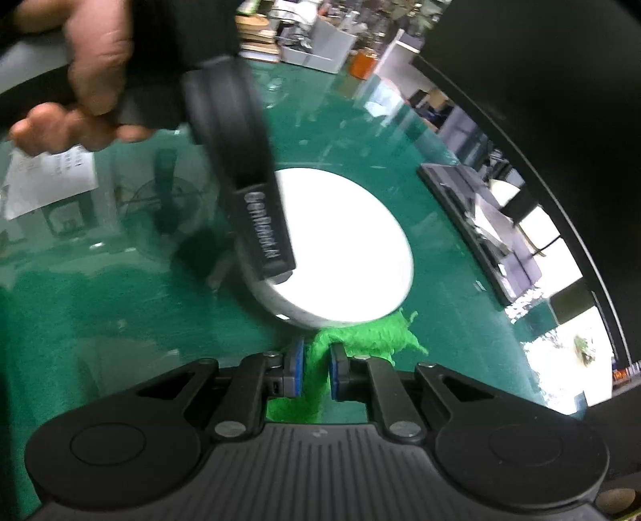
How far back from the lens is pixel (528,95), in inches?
The depth is 9.7 inches.
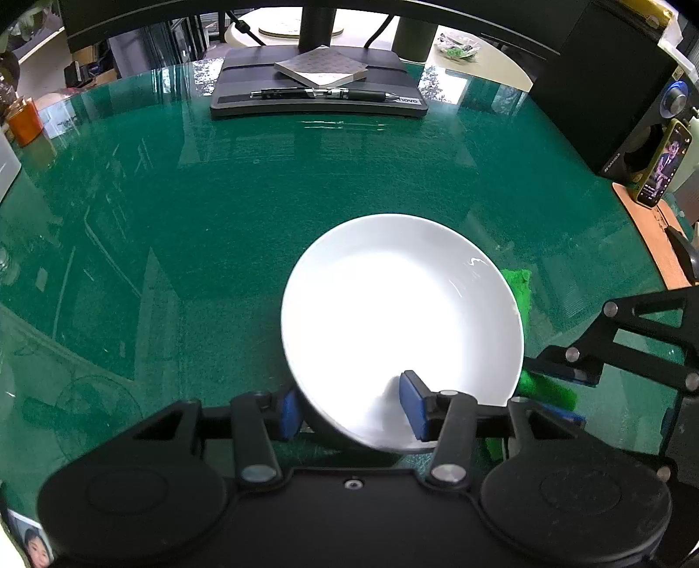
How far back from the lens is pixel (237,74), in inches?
The depth is 10.8 inches.
